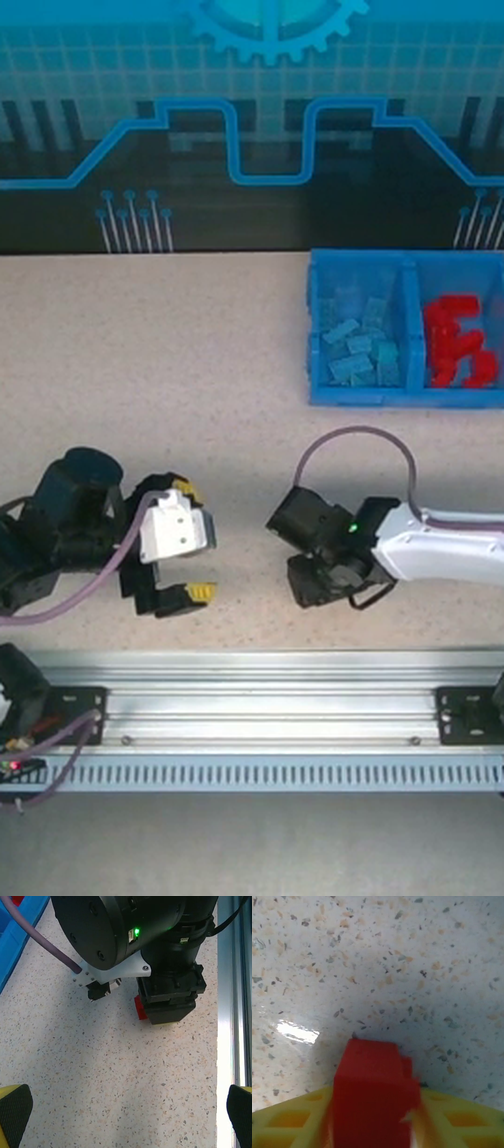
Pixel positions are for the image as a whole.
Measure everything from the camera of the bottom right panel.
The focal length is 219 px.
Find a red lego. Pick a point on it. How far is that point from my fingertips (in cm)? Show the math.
Where the fingertips would meet: at (375, 1097), depth ≈ 9.3 cm
Red lego: at (371, 1094), depth ≈ 6.7 cm
Ahead = object depth − fingertip depth = 6.7 − 9.3 = -2.6 cm
Right of the fingertips ≈ -0.2 cm
Down from the fingertips ≈ -1.0 cm
Straight-line distance = √(ahead² + right² + down²) = √((-2.6)² + (-0.2)² + (-1.0)²) = 2.8 cm
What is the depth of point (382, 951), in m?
0.080
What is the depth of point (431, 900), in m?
0.074
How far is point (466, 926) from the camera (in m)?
0.075
